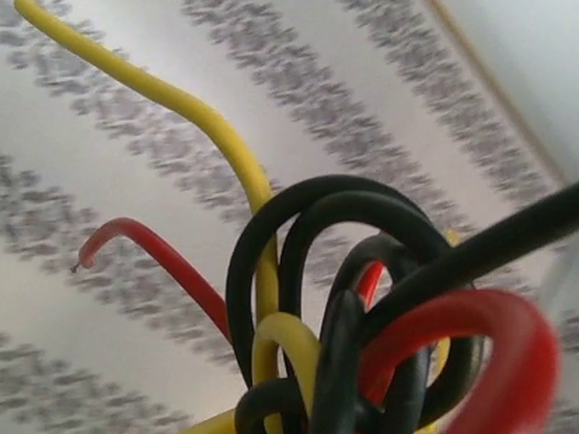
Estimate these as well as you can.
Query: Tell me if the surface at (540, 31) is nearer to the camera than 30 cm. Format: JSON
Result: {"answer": false}
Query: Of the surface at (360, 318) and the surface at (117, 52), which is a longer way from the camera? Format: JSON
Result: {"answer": "surface at (117, 52)"}
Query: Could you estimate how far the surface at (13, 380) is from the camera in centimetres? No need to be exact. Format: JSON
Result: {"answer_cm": 51}
